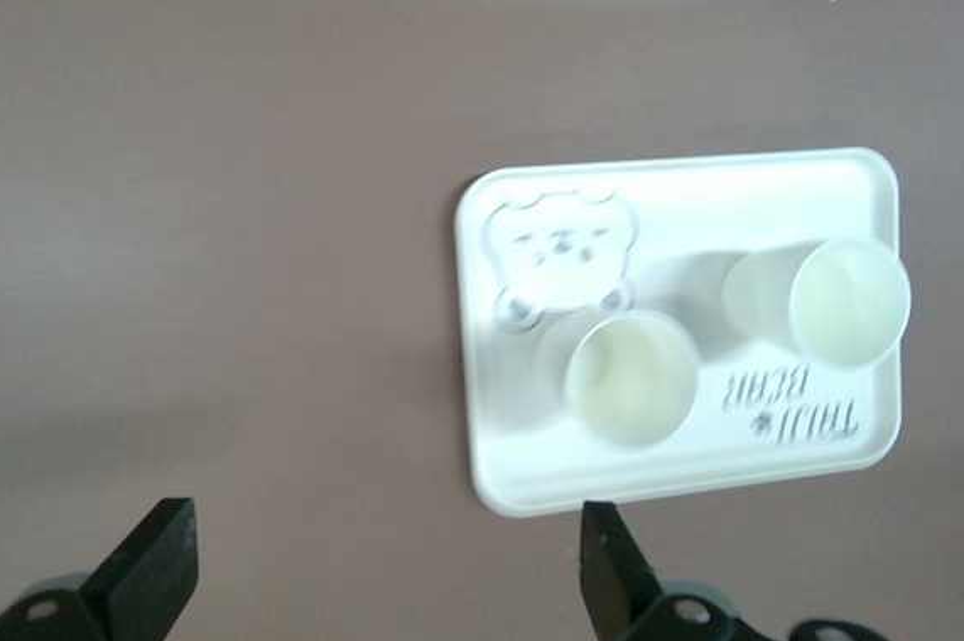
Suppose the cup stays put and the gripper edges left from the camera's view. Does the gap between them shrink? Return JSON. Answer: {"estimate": "no"}
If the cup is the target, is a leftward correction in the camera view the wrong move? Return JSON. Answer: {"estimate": "yes"}
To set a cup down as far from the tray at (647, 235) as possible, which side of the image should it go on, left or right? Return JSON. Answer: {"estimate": "left"}
